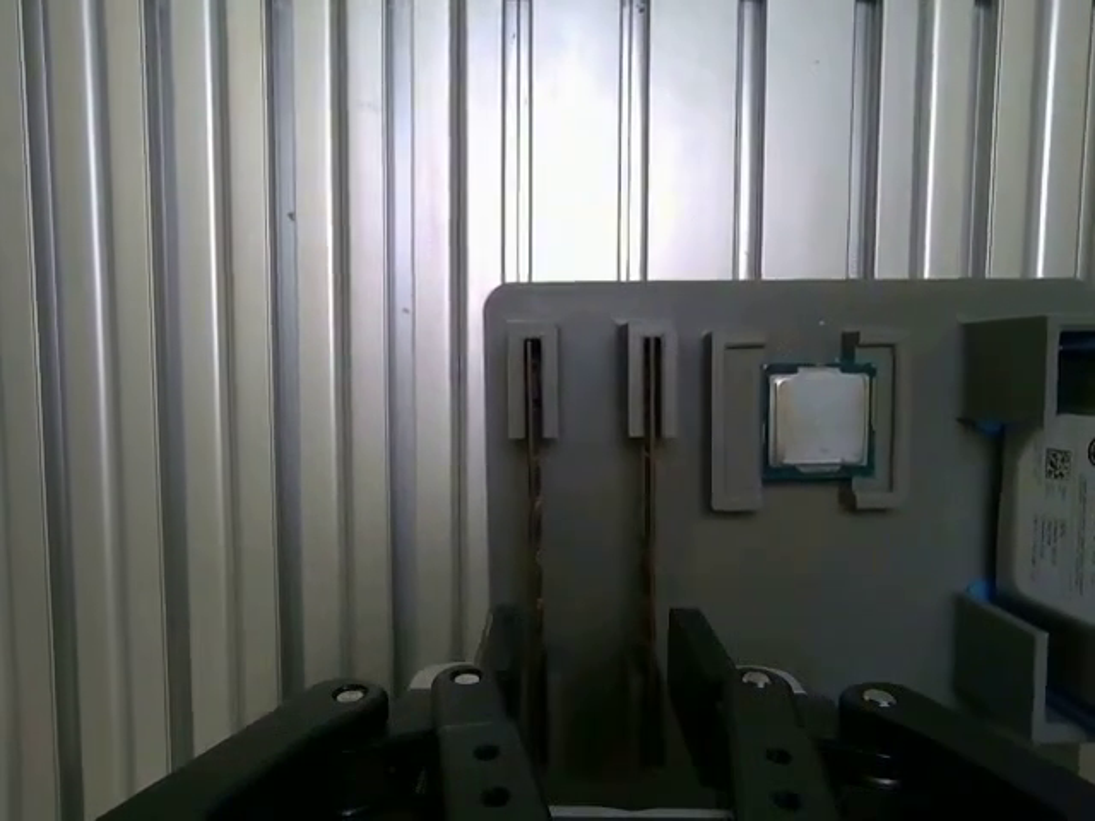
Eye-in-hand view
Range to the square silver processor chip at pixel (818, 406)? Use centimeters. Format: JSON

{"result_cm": 21.3}

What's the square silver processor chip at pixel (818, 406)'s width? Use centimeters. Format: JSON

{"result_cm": 3.3}

